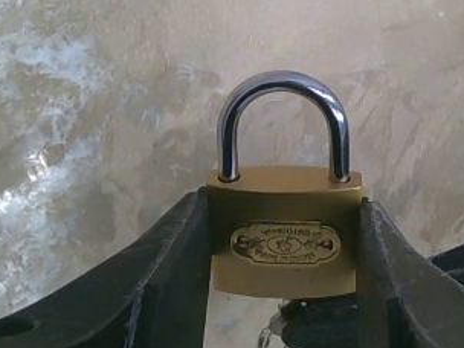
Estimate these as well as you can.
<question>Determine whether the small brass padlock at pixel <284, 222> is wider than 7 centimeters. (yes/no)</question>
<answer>no</answer>
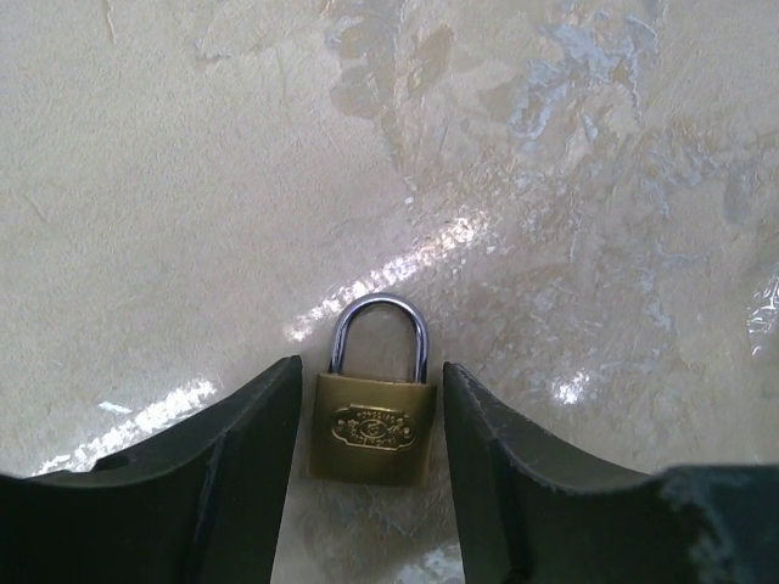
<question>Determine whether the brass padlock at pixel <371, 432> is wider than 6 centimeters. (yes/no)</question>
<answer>no</answer>
